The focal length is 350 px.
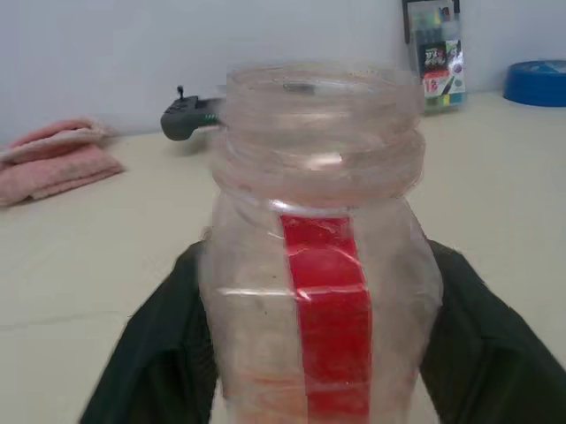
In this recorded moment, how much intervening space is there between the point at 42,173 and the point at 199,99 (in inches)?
8.62

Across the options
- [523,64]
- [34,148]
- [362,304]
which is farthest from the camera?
[523,64]

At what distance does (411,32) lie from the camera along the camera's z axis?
50.9 cm

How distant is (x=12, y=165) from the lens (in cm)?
44.4

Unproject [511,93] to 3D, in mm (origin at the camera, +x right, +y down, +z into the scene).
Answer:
(366, -196, 562)

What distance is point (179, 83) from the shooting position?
1.751 ft

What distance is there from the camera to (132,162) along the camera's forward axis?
46.9 centimetres

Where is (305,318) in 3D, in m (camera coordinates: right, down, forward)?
(0.004, 0.019, 0.062)

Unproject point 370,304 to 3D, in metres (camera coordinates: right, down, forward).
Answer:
(0.015, 0.016, 0.061)

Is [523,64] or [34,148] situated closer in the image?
[34,148]

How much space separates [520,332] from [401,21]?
59.4cm

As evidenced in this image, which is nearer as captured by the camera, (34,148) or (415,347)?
(415,347)

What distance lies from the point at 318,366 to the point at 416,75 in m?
0.542

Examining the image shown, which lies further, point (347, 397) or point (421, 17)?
point (421, 17)

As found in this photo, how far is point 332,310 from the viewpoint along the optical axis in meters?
0.061

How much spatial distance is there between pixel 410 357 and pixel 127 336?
0.176ft

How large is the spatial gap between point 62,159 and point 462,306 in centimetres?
50.0

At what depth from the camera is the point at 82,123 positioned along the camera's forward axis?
52.1 centimetres

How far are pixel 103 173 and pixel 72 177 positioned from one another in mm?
33

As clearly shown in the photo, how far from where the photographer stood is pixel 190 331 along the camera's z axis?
2.45 inches

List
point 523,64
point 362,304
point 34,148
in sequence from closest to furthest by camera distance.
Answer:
point 362,304 → point 34,148 → point 523,64

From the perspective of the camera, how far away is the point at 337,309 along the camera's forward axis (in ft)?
0.202

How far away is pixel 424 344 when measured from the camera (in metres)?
0.070
